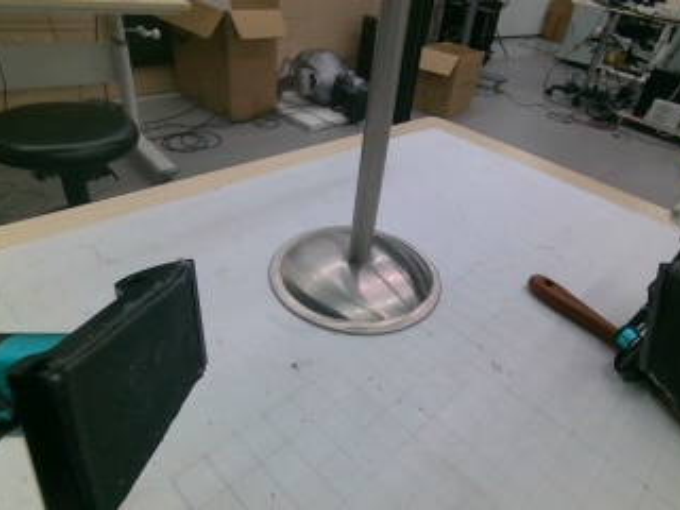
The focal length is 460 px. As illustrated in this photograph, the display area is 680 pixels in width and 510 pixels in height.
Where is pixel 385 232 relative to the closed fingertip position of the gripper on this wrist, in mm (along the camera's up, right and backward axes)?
(30, 28, -351)

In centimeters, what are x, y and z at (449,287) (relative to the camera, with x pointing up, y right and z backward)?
(-2.9, 9.8, -40.4)

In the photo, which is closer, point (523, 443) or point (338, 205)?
point (523, 443)

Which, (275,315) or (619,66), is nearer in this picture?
(275,315)

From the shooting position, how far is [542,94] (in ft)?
11.627

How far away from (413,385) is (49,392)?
0.282 metres

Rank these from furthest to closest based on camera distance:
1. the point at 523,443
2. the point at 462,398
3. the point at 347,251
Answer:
the point at 347,251 > the point at 462,398 > the point at 523,443

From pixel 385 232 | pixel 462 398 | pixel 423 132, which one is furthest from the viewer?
pixel 423 132

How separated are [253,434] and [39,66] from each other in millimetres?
2027

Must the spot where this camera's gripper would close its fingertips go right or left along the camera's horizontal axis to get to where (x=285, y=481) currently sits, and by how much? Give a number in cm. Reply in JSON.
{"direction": "left", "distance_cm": 4.8}

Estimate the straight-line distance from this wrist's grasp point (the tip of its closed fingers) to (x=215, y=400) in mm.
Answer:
220

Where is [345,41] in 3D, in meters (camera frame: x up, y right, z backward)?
(1.500, 0.041, -3.235)

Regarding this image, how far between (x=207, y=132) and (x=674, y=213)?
89.71 inches

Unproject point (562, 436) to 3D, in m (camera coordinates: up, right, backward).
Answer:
(-0.118, 0.144, -0.288)

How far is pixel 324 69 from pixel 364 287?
2.528m

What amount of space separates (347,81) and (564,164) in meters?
1.287

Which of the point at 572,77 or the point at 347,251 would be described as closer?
the point at 347,251

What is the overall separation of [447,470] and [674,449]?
0.159 meters

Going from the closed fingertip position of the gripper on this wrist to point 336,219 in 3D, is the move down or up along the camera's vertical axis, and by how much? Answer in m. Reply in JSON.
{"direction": "up", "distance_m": 0.044}

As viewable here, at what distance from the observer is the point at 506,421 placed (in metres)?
0.294

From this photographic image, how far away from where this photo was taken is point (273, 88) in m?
2.536

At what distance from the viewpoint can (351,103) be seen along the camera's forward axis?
2.561 metres

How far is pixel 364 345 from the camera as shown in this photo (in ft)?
1.117

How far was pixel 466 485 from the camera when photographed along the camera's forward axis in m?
0.257

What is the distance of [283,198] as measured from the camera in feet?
1.667

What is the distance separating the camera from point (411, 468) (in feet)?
0.864

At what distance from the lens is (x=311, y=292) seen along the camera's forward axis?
0.380 metres
